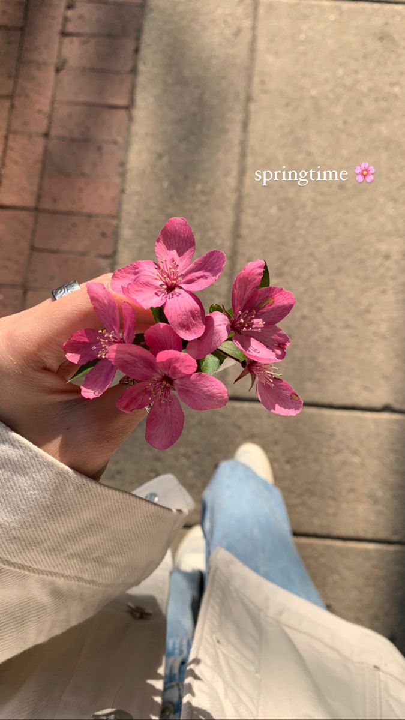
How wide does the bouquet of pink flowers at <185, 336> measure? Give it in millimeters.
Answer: roughly 97 millimeters
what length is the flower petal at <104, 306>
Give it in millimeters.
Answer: Probably 26 millimeters.
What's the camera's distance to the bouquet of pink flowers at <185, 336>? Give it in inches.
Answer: Looks like 15.5 inches.
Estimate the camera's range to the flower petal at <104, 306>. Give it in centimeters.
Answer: About 41.5 centimeters.
